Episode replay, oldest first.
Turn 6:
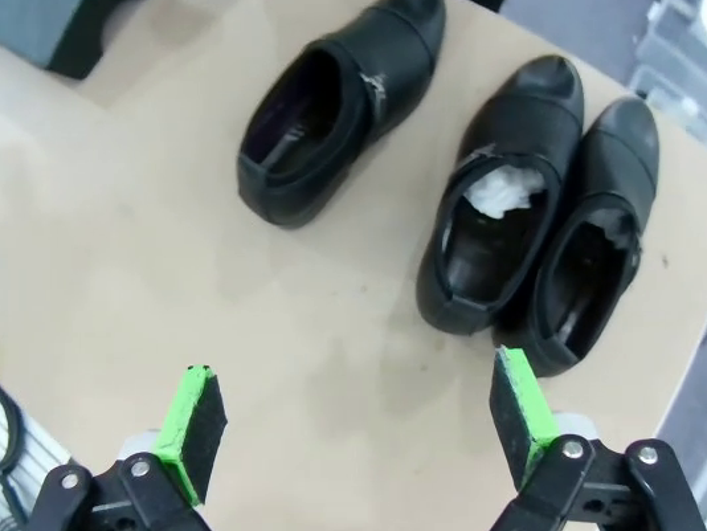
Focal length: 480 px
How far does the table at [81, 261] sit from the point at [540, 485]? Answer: ~45.2 cm.
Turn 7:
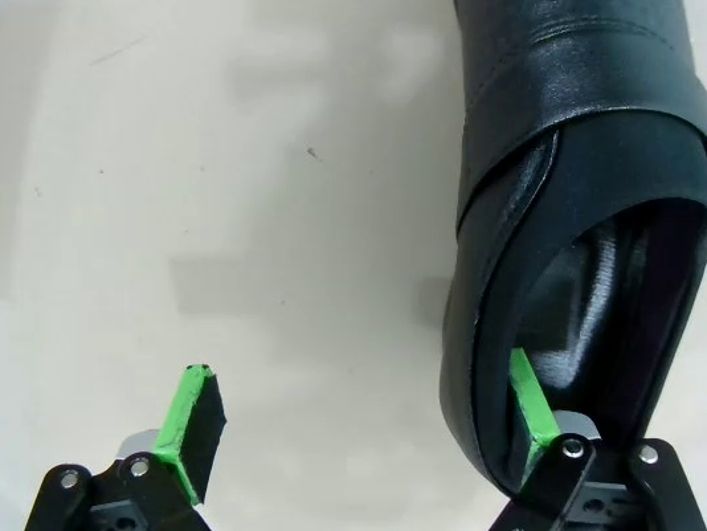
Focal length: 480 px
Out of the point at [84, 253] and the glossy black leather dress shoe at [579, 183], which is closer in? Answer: The glossy black leather dress shoe at [579, 183].
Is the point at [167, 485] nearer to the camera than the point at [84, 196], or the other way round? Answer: The point at [167, 485].
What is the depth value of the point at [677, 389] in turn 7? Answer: ~22.0 cm.
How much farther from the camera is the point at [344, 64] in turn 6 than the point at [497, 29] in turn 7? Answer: 21.7 cm.
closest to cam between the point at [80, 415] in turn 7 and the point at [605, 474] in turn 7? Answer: The point at [605, 474] in turn 7.
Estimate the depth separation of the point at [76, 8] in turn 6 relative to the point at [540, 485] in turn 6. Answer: ~29.8 cm.
